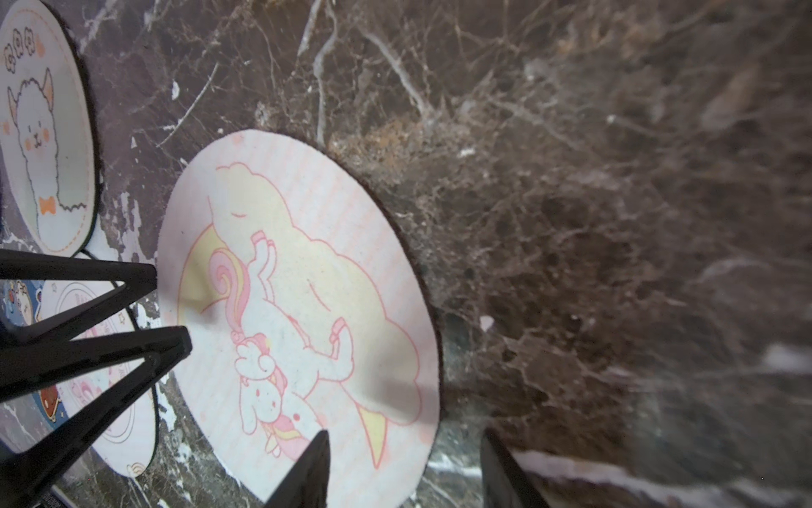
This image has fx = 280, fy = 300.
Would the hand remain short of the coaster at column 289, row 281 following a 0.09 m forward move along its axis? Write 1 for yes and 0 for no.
0
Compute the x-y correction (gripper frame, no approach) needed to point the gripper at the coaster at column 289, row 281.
left: 2.2 in, up: 0.8 in
